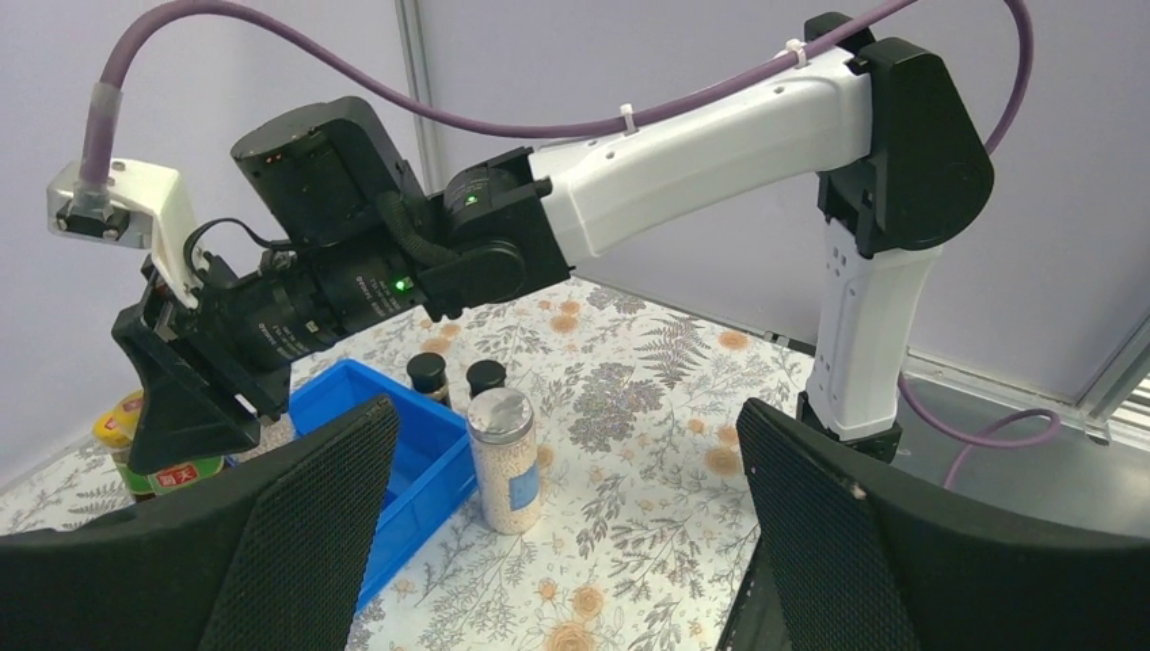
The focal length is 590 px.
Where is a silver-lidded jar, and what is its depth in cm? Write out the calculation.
Location: (501, 414)
Opposite edges: (474, 464), (536, 457)
Apparent span = √((536 - 474)² + (464 - 457)²) = 62 px
True span ≈ 5.5 cm
Distance from the camera = focal length · true span / apparent span = 590 · 5.5 / 62 = 52.3 cm
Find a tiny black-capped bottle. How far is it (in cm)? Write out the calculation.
Location: (425, 365)
Opposite edges: (424, 352), (430, 398)
Apparent span = √((430 - 424)² + (398 - 352)²) = 46 px
True span ≈ 4.9 cm
Distance from the camera = focal length · true span / apparent span = 590 · 4.9 / 46 = 62.8 cm
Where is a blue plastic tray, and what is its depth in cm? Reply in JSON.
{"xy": [433, 467], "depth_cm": 54.2}
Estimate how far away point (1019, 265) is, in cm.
67.7
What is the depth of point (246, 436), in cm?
34.0
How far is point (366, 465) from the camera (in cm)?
12.5
